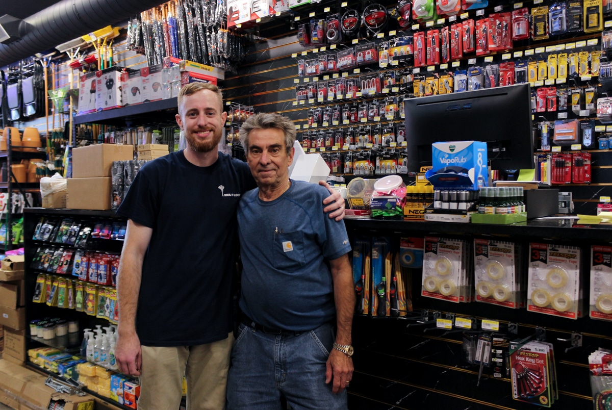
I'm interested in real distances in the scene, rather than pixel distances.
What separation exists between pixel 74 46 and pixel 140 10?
249 cm

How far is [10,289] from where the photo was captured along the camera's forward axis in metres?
4.16

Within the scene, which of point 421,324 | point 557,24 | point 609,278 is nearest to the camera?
point 609,278

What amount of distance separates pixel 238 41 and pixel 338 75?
1.39 meters

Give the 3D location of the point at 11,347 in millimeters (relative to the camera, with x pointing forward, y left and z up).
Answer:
(4320, 2811, -1363)

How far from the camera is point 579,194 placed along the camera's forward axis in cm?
359

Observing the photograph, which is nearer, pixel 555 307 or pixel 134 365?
pixel 555 307

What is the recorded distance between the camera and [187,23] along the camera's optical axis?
5.33 metres

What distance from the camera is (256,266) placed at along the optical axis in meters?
1.82

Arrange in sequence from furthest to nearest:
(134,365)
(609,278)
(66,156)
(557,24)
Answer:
(66,156) > (557,24) > (134,365) > (609,278)

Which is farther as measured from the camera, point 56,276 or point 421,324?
point 56,276

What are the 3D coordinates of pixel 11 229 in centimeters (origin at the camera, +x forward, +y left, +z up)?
(666, 433, -36)

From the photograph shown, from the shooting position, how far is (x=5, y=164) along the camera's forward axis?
7.28 metres

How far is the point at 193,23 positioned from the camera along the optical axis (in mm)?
5289

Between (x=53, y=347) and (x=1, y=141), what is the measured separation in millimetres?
4411

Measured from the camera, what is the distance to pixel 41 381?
3.74 m

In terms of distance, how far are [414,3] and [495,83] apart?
39.4 inches

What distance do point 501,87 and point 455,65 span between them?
198cm

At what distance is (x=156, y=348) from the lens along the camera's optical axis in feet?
6.58

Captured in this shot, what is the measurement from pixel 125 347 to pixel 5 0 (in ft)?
23.6

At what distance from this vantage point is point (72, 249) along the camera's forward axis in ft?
12.6

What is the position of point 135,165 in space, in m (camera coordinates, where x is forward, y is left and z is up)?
(3.14, 1.18, 0.27)

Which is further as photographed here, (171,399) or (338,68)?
(338,68)
